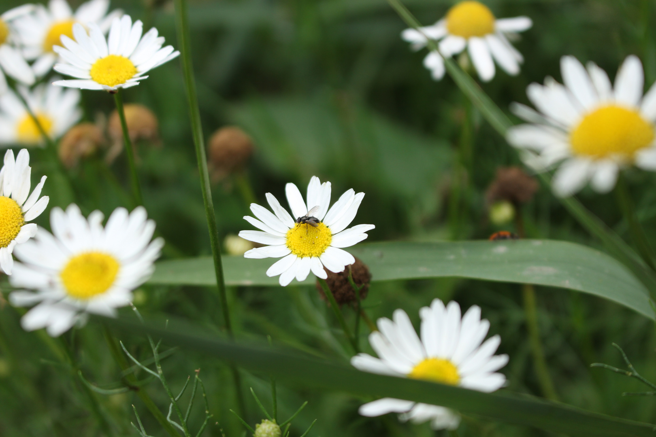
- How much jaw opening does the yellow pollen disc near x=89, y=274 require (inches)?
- To grasp the yellow pollen disc near x=89, y=274, the gripper must open about 0.5in.
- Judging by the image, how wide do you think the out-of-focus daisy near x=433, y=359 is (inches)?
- The out-of-focus daisy near x=433, y=359 has a width of 1.2in.
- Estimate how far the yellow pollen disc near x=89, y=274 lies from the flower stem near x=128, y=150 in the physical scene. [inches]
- A string stretched from the flower stem near x=128, y=150 to the yellow pollen disc near x=89, y=274 would measure 1.6in.
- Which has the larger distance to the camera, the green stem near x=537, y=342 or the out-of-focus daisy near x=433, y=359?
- Of the pair the green stem near x=537, y=342 and the out-of-focus daisy near x=433, y=359, the one farther out is the green stem.
